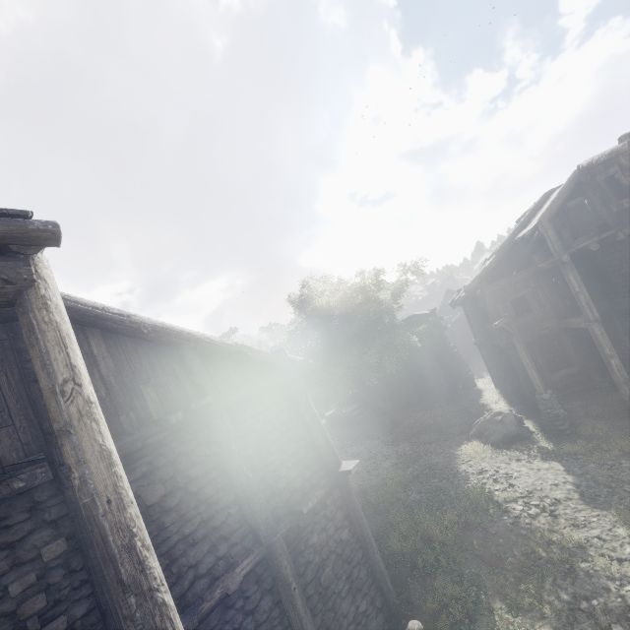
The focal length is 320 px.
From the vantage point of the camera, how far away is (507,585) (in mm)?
7293

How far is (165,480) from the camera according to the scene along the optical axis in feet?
18.2

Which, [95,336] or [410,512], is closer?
[95,336]

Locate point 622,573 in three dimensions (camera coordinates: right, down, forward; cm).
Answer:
(648, 544, 663)

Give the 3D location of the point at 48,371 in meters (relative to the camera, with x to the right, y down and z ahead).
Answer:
(-2.77, 0.59, 3.28)

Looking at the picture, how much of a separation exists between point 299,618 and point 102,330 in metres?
6.52

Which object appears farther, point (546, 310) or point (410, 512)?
point (546, 310)

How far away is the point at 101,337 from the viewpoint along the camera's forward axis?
5.70 metres

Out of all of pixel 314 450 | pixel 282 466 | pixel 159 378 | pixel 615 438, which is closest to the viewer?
pixel 159 378

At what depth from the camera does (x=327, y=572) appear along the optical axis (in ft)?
22.1

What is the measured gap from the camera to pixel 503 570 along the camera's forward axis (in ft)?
25.1

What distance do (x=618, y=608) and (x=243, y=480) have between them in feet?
25.2

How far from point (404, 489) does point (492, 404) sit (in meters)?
9.77

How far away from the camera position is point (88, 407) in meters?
3.34

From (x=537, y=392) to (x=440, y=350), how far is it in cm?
1299

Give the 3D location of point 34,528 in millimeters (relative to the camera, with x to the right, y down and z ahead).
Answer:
(-3768, 2867, 4238)

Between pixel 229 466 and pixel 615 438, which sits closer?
pixel 229 466

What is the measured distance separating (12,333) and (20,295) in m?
2.14

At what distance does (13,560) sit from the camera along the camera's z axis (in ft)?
13.1

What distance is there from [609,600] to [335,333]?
1437cm

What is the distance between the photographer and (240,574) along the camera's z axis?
5.60 metres

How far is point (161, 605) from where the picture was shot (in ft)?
10.1

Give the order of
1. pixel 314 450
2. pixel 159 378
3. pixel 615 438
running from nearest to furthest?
pixel 159 378
pixel 314 450
pixel 615 438
